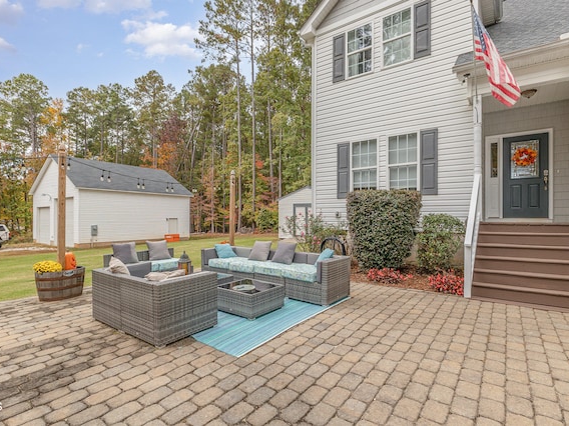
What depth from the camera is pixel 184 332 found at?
336 cm

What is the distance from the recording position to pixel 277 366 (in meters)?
2.74

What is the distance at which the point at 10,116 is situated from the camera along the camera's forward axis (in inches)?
928

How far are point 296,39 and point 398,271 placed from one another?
734 inches

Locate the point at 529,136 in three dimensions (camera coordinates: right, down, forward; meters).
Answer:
(5.78, -1.81, 6.74)

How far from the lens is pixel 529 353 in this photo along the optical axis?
293 centimetres

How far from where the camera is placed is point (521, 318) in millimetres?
3942

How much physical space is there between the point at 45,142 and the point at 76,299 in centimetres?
2587

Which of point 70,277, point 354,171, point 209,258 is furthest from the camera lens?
point 354,171

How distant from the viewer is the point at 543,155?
6.57 m

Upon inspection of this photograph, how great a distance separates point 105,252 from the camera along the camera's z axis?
12524 millimetres

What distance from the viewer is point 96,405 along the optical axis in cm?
219

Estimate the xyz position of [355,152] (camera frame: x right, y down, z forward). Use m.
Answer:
(1.99, -1.70, 8.11)

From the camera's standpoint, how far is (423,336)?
3390mm

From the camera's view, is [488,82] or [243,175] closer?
[488,82]

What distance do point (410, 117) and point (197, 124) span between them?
24.6 meters

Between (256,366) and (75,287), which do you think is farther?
(75,287)

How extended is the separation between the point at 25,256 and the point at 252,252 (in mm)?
11187

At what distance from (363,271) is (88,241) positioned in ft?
46.0

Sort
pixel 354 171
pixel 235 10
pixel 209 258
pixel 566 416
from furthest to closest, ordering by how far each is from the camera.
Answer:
pixel 235 10, pixel 354 171, pixel 209 258, pixel 566 416

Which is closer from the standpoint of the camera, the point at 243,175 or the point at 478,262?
the point at 478,262

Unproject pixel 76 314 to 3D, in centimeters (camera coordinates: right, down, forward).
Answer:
(-303, 148, 429)

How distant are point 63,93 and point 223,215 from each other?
61.0 ft
